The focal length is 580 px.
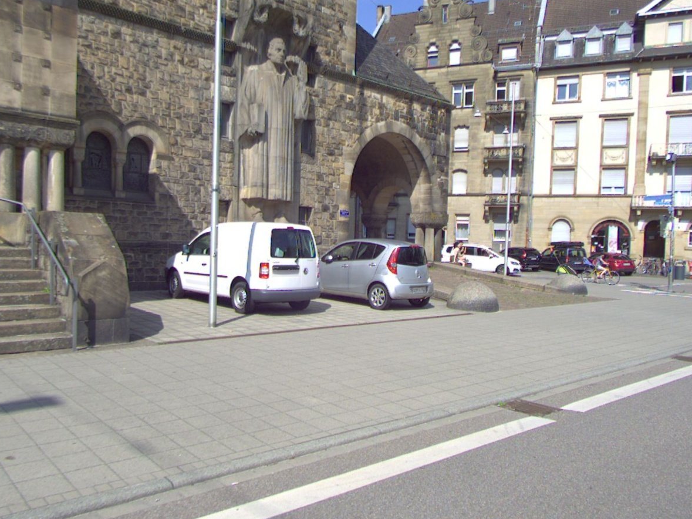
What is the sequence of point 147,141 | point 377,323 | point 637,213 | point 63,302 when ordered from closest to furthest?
point 63,302 < point 377,323 < point 147,141 < point 637,213

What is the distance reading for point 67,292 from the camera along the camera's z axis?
7366mm

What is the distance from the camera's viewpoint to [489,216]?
48.8m

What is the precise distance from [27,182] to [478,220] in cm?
4311

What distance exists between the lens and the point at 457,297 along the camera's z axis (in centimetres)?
1455

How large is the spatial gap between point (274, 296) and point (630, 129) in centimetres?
4220

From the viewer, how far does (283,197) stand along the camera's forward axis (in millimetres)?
17180

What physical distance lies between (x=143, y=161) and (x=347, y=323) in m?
7.69

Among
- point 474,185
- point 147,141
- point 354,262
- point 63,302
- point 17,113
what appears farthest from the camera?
point 474,185

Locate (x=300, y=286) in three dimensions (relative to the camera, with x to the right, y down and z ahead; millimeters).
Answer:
(-953, 522, 11828)

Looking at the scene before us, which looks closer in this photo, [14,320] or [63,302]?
[14,320]

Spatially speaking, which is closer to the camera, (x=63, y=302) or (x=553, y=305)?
(x=63, y=302)

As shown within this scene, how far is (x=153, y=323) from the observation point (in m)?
9.83

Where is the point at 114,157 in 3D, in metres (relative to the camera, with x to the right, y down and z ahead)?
(-5.85, -2.47, 14.30)

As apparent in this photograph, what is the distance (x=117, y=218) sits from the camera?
1420 centimetres

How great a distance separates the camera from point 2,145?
9359 millimetres

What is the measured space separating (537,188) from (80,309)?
44704 mm

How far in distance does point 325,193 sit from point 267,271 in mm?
7966

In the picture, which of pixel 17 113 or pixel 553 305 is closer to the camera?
pixel 17 113

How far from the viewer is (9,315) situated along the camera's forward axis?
7.67m

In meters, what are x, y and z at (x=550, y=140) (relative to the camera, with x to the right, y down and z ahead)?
(16.11, -9.03, 47.39)

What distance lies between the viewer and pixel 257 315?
11.3 m

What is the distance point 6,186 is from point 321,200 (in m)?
10.7
